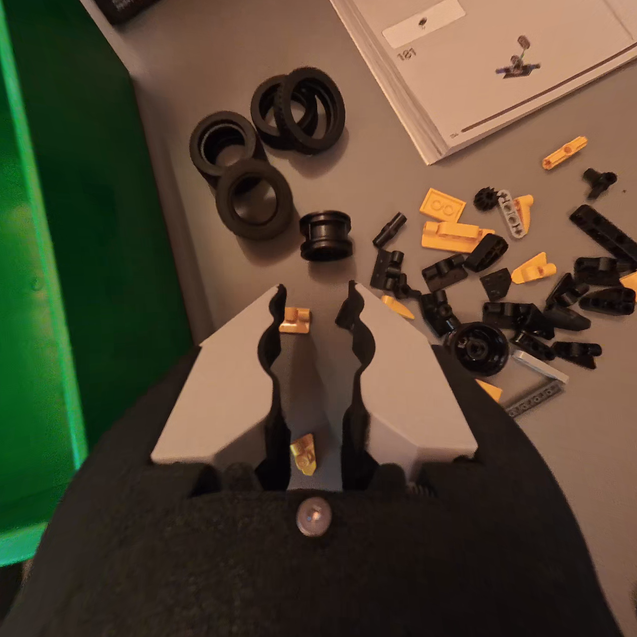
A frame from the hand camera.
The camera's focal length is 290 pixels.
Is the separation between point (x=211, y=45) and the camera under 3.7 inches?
No
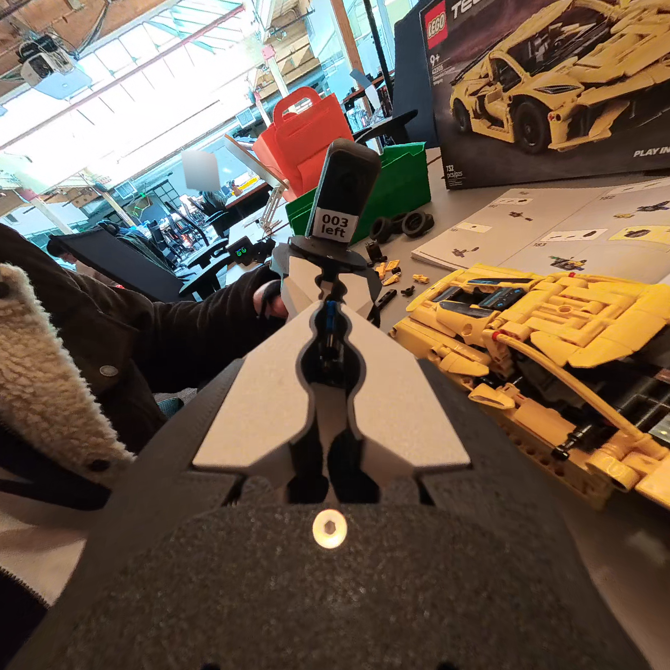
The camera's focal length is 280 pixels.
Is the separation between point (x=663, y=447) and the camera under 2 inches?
No
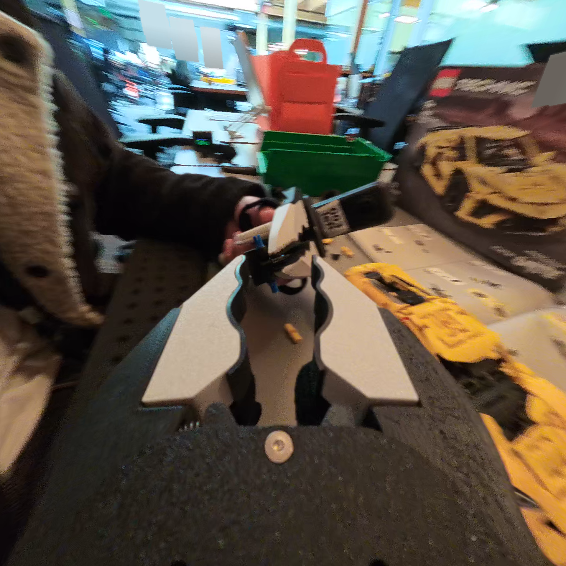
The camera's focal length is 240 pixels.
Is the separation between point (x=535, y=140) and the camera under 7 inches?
No
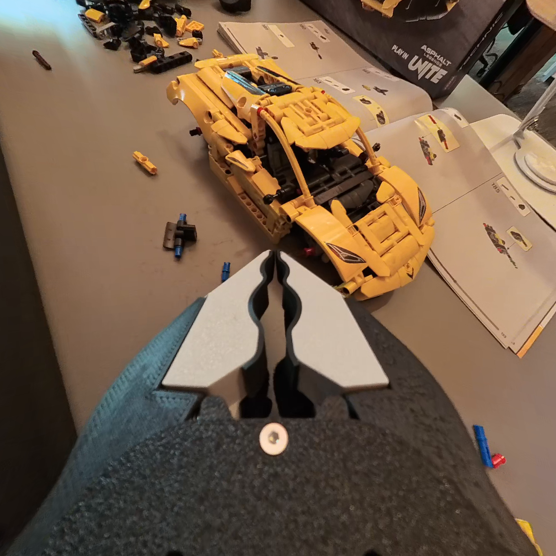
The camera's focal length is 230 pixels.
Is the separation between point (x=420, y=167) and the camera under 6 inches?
No
